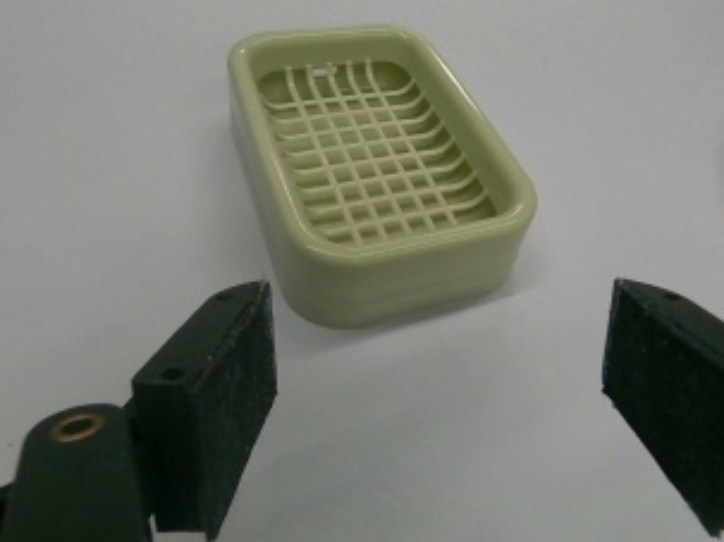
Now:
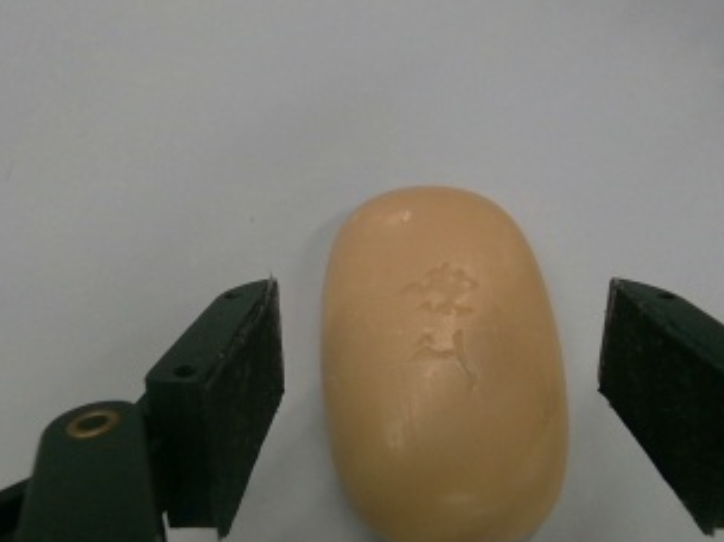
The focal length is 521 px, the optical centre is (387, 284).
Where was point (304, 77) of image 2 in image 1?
[710, 70]
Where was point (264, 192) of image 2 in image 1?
[694, 113]
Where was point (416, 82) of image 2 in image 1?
out of view
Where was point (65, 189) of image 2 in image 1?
[579, 77]
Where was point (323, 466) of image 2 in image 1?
out of view
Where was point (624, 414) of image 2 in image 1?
on the gripper
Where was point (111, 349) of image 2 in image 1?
[620, 151]
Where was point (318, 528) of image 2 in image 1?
out of view
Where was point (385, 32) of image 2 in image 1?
out of view
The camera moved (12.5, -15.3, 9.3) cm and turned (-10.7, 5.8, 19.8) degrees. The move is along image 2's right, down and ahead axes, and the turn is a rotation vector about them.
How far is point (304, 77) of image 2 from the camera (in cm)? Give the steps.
Match in image 1: (710, 70)
Lens distortion: small
Corrected for the turn = (710, 70) rotated by (10.7, -5.8, -19.8) degrees = (563, -137)
Disparity in x = 563 - 304 = 259 px
Pixels from centre = 563 - 387 = 176 px
Depth = (focal length * move right - pixels from centre * move ahead) / disparity = (521 * 12.5 - 176 * 9.3) / 259 = (6512.5 - 1636.8) / 259 = 4875.7 / 259 = 18.8 cm
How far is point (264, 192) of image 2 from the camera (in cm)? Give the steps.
Match in image 1: (694, 113)
Lens distortion: small
Corrected for the turn = (694, 113) rotated by (10.7, -5.8, -19.8) degrees = (559, -83)
Disparity in x = 559 - 264 = 295 px
Pixels from centre = 559 - 387 = 172 px
Depth = (focal length * move right - pixels from centre * move ahead) / disparity = (521 * 12.5 - 172 * 9.3) / 295 = (6512.5 - 1599.6) / 295 = 4912.9 / 295 = 16.7 cm
